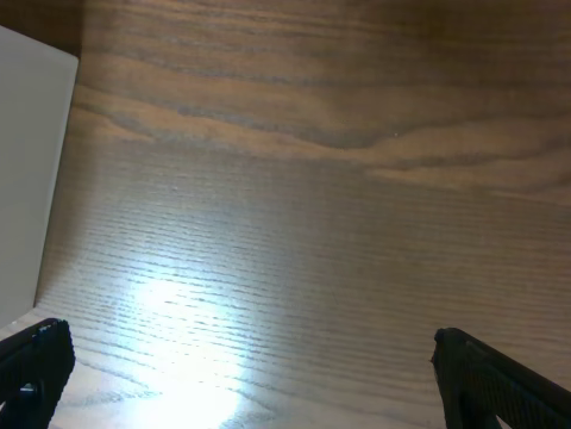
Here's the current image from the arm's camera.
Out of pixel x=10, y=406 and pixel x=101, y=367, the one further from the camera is pixel x=101, y=367.
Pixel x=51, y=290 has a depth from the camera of 26.8 centimetres.
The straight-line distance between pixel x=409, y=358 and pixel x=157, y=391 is 18.3 centimetres.
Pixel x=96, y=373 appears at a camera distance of 27.9 centimetres.
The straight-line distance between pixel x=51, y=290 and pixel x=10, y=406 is 22.9 centimetres.
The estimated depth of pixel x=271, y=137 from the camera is 24.9 centimetres.
